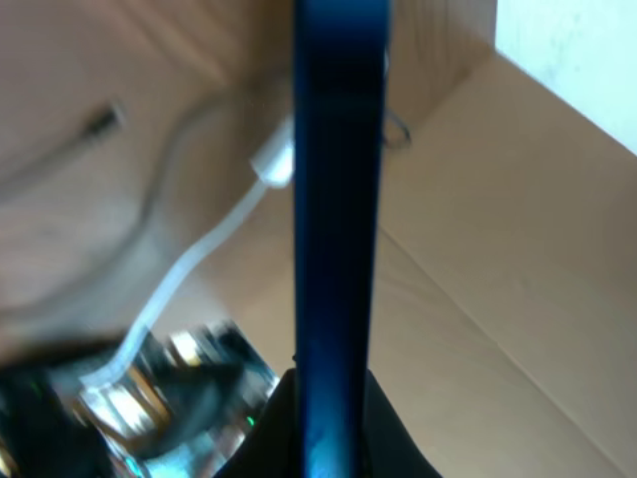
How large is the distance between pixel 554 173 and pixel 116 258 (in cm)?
73.8

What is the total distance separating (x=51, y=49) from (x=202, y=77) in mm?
122

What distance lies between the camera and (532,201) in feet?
2.602

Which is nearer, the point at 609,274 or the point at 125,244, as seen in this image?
the point at 125,244

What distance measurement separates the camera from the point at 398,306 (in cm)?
87.6

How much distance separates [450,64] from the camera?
74.5 centimetres

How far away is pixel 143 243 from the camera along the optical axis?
0.490m

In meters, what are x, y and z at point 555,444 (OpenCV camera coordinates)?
(0.423, 0.367, 0.751)

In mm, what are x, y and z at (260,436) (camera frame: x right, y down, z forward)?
(-9, 29, 64)

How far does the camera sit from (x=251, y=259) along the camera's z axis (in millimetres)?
769

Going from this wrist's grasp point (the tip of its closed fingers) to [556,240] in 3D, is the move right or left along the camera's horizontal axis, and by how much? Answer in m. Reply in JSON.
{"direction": "right", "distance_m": 0.433}

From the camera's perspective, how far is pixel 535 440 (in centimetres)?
76.4

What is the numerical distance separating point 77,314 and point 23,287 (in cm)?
10.8

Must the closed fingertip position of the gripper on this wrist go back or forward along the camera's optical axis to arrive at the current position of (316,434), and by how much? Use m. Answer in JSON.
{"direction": "back", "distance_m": 0.033}

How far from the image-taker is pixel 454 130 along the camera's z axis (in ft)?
2.832

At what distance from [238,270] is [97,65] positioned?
501mm

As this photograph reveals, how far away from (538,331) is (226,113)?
0.671 metres

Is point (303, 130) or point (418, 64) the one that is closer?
point (303, 130)

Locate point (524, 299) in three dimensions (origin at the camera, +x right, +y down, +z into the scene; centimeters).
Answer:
(38.3, 11.2, 78.6)

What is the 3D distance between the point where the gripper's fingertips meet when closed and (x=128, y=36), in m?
0.287

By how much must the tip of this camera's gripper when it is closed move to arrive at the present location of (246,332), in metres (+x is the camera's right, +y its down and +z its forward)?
(-0.175, 0.191, 0.945)

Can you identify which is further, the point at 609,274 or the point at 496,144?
the point at 496,144

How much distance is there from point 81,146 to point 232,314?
656 mm

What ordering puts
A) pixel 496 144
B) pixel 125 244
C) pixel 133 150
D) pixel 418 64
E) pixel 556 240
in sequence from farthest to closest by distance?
pixel 496 144
pixel 556 240
pixel 418 64
pixel 125 244
pixel 133 150

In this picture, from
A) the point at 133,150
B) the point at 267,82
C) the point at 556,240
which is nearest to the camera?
the point at 133,150

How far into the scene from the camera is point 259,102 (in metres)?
0.445

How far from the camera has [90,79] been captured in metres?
0.293
